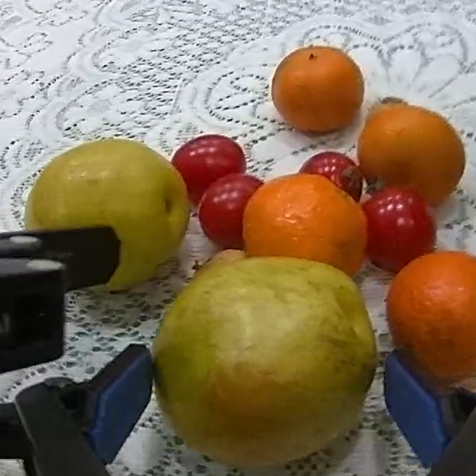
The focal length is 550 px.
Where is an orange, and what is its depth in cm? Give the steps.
Pixel: (298, 216)
Edges: (245, 208), (366, 231)
Apparent span = sqrt((366 - 245)^2 + (231 - 208)^2) = 123 px
Physical span: about 4.5 cm
Distance from the camera = focal length * physical span / apparent span = 550 * 4.5 / 123 = 20.1 cm
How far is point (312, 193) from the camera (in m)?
0.20
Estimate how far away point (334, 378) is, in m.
0.12
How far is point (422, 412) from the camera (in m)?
0.10
